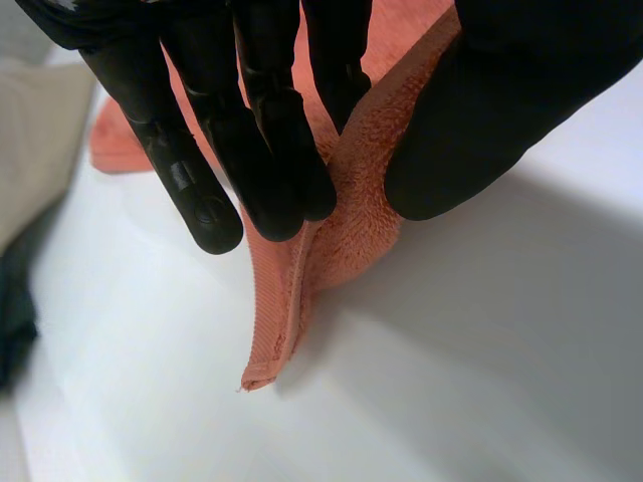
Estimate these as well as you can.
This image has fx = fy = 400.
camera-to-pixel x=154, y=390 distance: 245 mm
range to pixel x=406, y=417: 182 mm
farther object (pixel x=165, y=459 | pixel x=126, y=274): Pixel x=126, y=274
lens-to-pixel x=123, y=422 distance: 252 mm
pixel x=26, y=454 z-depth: 309 mm
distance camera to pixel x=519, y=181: 187 mm
